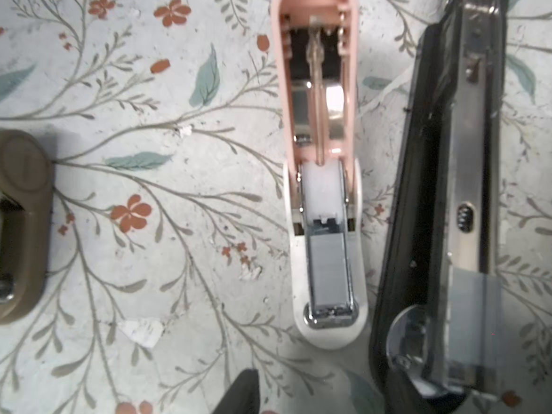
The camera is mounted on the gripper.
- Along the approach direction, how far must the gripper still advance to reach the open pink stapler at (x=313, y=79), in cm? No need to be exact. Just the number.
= 4
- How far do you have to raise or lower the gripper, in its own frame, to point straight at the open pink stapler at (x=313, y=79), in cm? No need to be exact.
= up: 8
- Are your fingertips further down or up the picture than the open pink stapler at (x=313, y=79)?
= down
